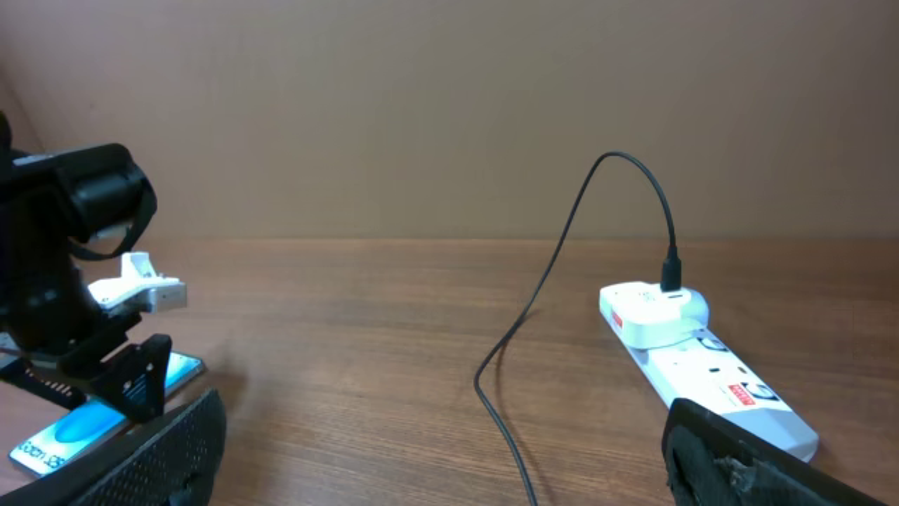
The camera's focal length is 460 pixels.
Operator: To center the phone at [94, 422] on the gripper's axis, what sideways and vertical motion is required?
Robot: 12 inches to the left and 9 inches down.
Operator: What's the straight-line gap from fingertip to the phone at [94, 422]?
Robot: 17 inches.
